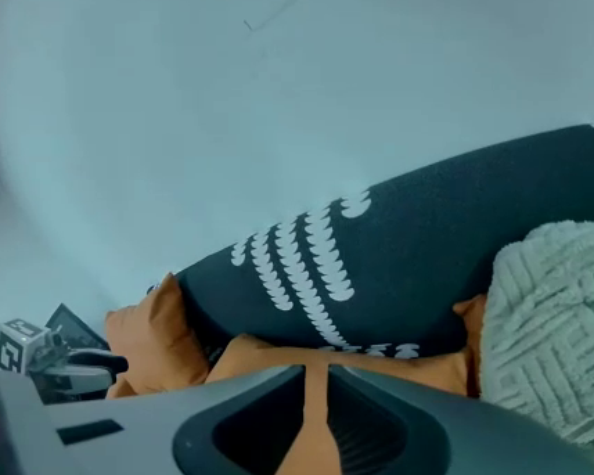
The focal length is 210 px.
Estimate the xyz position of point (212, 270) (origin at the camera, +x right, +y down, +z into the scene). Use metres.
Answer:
(-0.210, 0.079, 0.499)

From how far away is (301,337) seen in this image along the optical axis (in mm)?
438

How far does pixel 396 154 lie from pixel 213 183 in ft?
1.097

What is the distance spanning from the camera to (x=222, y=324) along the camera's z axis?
57.0cm

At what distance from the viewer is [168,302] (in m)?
0.536

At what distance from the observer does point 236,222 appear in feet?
1.475

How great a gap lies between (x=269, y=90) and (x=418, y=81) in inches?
7.91

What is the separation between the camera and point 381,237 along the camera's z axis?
0.904 feet

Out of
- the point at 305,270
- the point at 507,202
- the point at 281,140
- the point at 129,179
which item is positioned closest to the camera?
the point at 507,202

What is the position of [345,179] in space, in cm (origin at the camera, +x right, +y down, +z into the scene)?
(7.4, -9.2, 32.0)

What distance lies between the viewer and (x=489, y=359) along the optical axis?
0.154 m

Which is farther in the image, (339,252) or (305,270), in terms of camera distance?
(305,270)

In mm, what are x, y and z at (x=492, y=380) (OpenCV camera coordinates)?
(215, 152, 140)

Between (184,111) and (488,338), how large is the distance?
0.571 m

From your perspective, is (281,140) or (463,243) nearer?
(463,243)

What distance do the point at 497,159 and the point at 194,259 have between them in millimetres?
693

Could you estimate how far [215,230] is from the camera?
0.486 meters

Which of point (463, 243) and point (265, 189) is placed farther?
point (265, 189)

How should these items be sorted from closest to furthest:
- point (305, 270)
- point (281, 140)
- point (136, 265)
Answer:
1. point (281, 140)
2. point (305, 270)
3. point (136, 265)

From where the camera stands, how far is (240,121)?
0.320 meters

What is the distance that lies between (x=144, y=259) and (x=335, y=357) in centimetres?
78.0

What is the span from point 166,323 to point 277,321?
33.1cm

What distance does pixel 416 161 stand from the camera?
0.265m
